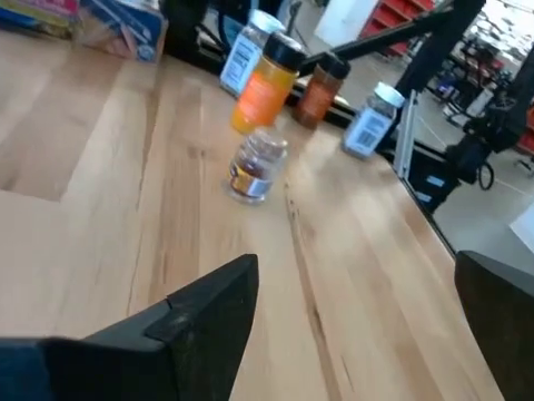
Which of the orange-filled bottle at (261, 100) and the brown jar at (333, 68) is the camera farther from? Answer: brown jar
Let me know whether the orange-filled bottle at (261, 100) exceeds 20 mm in width. Return a boolean. Answer: true
How long is the brown jar at (333, 68) at its longest point, in millimetres? Digits only. Answer: 103
How wide is the brown jar at (333, 68), for grasping purposes, in millimetres? Digits only. Answer: 39
